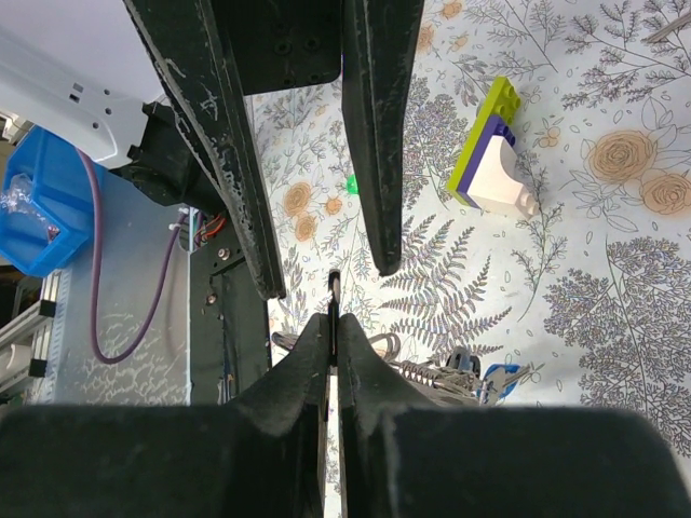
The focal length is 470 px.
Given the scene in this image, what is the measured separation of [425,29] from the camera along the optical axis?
467mm

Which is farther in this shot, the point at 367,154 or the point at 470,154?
the point at 470,154

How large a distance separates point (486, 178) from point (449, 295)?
9.2 cm

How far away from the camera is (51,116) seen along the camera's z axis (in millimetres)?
395

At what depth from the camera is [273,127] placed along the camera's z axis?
57.4 centimetres

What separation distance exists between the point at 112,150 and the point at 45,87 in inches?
2.82

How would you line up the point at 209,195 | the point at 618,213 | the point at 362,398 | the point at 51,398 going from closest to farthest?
the point at 362,398
the point at 618,213
the point at 209,195
the point at 51,398

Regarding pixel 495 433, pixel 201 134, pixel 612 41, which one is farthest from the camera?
pixel 612 41

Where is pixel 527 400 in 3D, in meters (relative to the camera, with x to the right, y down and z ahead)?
(0.119, 0.093, 0.306)

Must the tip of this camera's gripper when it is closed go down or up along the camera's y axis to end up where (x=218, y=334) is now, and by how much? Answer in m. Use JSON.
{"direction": "down", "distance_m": 0.063}

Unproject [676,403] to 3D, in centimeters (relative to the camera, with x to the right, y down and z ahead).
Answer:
(18.4, 8.0, 25.9)

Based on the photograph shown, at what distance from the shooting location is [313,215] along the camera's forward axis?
0.482 m

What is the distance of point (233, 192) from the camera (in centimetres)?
11.9

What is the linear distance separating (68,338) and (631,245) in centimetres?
78.3

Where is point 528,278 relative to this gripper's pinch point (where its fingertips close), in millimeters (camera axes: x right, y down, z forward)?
(132, -6, 181)

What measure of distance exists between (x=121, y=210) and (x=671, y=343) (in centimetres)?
75.4

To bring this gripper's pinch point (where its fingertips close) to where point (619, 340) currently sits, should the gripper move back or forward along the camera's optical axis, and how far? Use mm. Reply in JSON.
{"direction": "forward", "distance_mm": 137}

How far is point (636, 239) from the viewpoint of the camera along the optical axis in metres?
0.297

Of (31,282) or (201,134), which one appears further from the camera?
(31,282)

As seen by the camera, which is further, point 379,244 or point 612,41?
point 612,41

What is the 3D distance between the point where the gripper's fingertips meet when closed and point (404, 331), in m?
0.237

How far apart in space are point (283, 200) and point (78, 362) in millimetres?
440

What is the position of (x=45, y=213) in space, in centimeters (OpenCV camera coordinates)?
(-47.0, -7.2, 71.8)

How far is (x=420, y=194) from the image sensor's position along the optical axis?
408 millimetres

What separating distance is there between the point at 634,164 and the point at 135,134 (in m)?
0.419

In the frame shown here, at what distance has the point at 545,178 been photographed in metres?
0.345

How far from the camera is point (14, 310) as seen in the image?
2641mm
